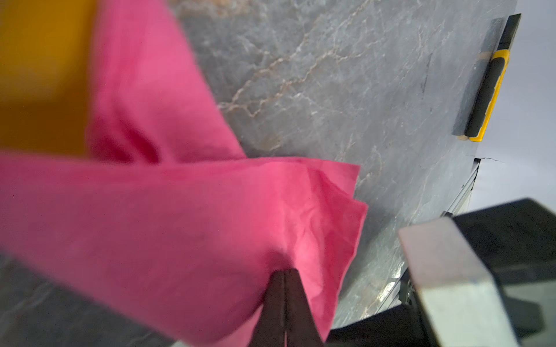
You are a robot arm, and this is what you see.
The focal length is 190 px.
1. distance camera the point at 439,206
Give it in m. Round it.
0.32 meters.
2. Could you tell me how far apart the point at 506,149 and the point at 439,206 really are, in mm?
295 millimeters.
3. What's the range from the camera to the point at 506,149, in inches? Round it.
17 inches.
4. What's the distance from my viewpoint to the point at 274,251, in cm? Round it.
9 centimeters.
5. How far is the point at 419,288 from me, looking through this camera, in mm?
64 millimeters.
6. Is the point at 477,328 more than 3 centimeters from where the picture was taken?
Yes.
